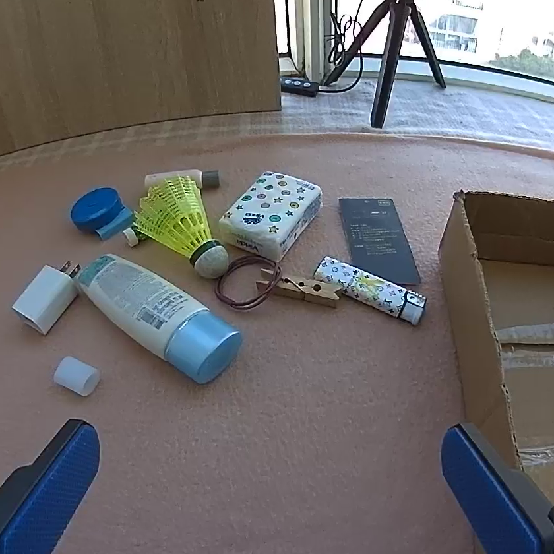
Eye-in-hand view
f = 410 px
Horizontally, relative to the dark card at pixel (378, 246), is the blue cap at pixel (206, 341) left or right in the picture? left
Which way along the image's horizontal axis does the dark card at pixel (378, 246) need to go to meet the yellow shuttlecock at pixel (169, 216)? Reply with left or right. left
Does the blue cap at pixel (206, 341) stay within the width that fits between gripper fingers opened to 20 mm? no
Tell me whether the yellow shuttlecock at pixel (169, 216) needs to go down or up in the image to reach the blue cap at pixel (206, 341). down
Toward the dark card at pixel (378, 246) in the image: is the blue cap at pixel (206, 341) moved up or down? up
